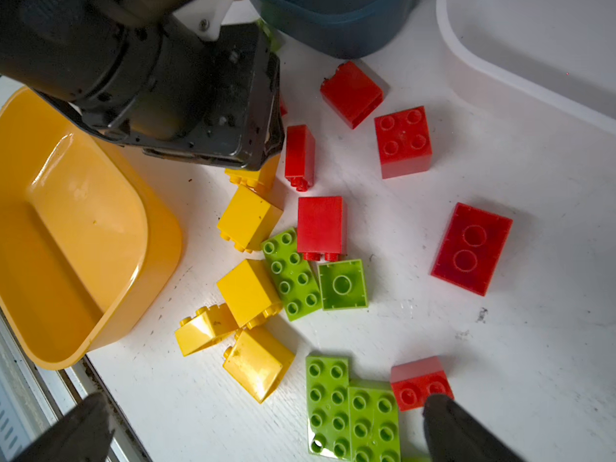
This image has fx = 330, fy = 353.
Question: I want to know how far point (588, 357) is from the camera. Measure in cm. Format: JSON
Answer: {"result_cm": 23.1}

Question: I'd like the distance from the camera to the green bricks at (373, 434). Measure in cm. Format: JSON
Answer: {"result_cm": 23.3}

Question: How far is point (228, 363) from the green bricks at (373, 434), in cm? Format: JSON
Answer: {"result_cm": 10.8}

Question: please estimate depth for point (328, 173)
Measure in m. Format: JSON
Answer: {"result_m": 0.277}

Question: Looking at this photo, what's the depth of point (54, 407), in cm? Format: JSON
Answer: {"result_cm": 31.3}

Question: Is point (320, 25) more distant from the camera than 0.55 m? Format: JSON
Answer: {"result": false}

